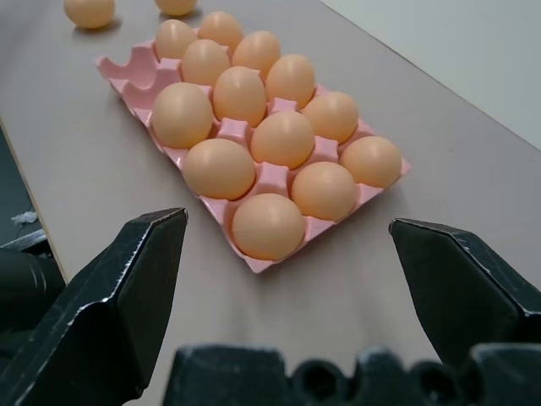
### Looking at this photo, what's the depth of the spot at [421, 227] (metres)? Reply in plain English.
The spot at [421, 227] has a depth from the camera of 0.086 metres.

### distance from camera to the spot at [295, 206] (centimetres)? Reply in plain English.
In camera coordinates, the spot at [295, 206] has a depth of 18.7 centimetres.

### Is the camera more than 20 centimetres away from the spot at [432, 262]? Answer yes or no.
no

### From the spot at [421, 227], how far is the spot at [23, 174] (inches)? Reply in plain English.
Taking depth into account, the spot at [421, 227] and the spot at [23, 174] are 10.4 inches apart.

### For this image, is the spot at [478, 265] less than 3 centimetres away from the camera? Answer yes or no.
no

